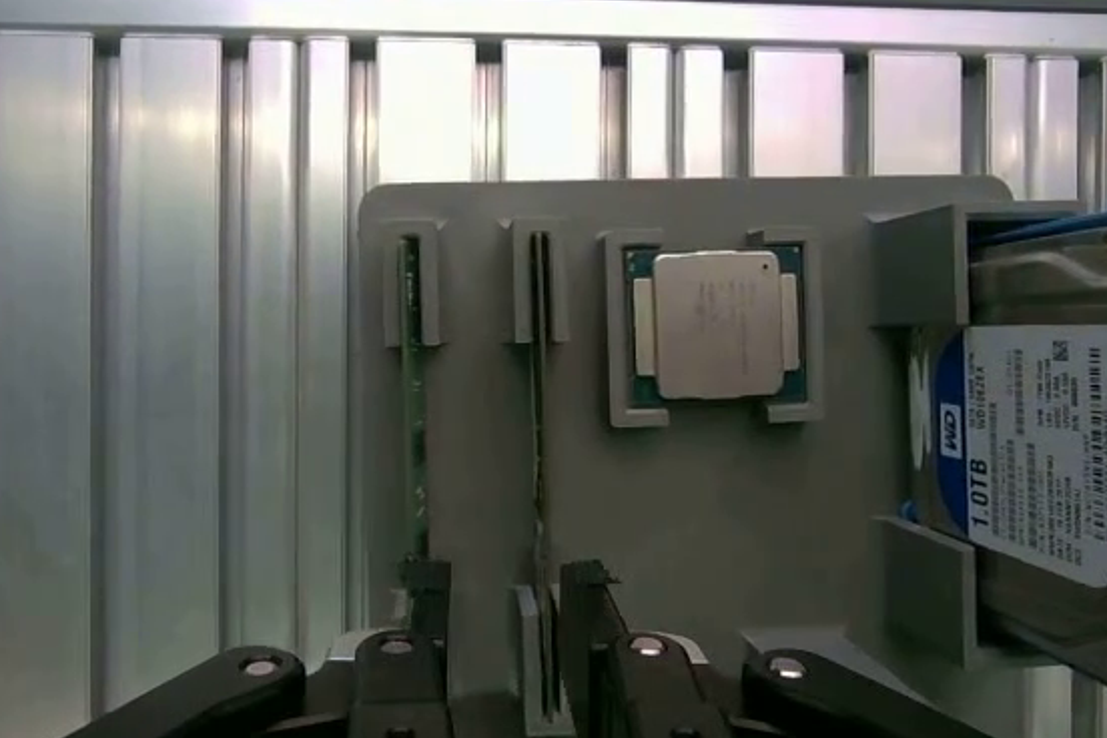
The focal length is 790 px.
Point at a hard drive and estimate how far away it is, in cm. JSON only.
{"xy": [1037, 470], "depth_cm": 19.0}
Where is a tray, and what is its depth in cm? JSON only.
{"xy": [718, 528], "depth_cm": 24.4}
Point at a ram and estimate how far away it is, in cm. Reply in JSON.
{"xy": [540, 428], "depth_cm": 23.0}
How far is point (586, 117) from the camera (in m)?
0.25
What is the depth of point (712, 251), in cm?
23.2
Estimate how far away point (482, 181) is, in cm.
25.2
